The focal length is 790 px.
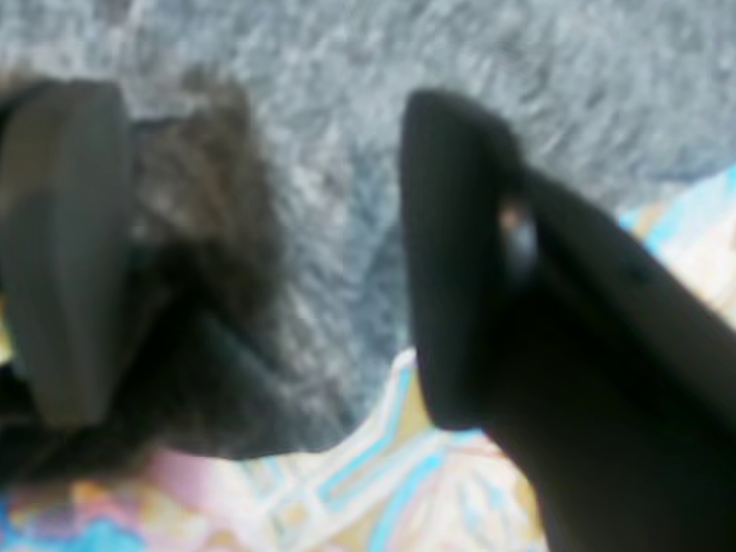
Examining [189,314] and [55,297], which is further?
[189,314]

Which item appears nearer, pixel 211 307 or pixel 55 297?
pixel 55 297

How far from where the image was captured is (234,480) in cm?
15.9

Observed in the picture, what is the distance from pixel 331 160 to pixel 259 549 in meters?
0.083

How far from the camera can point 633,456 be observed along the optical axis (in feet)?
0.237

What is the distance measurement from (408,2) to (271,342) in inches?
2.42

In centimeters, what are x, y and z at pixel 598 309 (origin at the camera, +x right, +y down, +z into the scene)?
(2.0, 0.3, 7.5)

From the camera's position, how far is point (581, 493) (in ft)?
0.265

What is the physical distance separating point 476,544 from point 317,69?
11.5 cm

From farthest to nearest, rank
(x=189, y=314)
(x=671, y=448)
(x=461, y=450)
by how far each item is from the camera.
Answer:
1. (x=461, y=450)
2. (x=189, y=314)
3. (x=671, y=448)

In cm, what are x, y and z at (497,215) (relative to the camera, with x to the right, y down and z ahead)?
(1.3, -0.7, 8.5)

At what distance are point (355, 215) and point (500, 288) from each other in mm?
55

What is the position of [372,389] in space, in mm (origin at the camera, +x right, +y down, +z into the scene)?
(0, 21, 152)

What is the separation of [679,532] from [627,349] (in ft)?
0.047

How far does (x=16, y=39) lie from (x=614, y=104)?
0.355ft

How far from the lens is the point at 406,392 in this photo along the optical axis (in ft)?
0.566

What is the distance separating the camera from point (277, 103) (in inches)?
4.95

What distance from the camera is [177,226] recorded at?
12.4 cm

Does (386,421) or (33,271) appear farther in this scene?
(386,421)

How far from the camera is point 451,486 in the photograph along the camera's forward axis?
18.2 cm

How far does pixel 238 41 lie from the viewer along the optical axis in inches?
4.79

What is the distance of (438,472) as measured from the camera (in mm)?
180

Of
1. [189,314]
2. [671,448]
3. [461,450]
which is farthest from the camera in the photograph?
[461,450]
